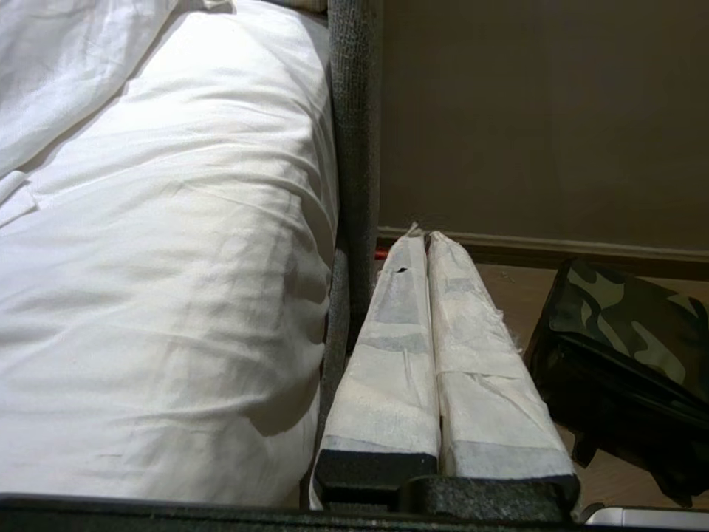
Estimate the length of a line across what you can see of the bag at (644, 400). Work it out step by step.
True size ≈ 29.2 cm
Edges: (622, 459), (684, 295)
Size in the image = √((684 - 622)² + (459 - 295)²) = 175 px
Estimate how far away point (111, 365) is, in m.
0.24
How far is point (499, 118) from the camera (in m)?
0.81
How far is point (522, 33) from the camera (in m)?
0.70
